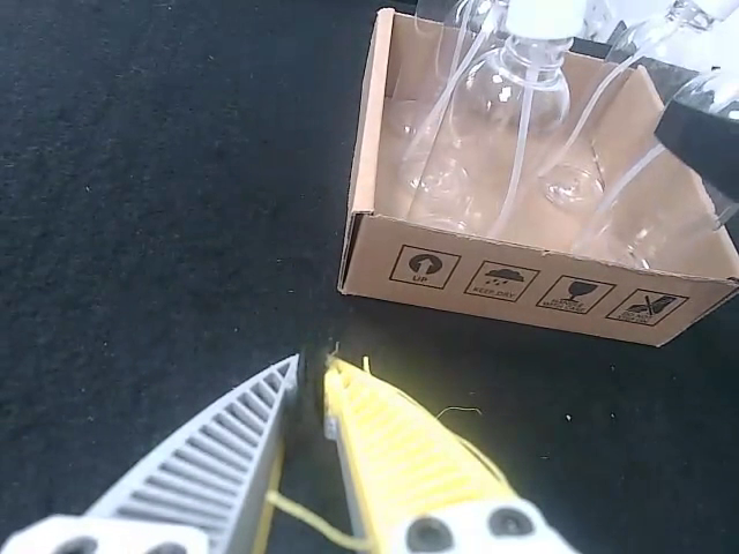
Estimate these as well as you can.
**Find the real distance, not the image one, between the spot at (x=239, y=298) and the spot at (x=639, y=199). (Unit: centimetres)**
about 20.3 centimeters

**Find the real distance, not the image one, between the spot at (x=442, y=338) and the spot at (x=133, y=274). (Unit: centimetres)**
about 13.3 centimeters

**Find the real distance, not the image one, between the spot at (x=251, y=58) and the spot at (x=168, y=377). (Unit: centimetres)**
about 20.2 centimeters

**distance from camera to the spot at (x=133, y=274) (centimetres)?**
about 21.8 centimeters

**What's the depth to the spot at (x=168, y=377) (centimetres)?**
about 19.6 centimeters

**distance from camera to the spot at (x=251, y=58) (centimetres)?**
about 31.1 centimeters

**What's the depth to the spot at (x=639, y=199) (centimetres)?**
about 26.6 centimeters

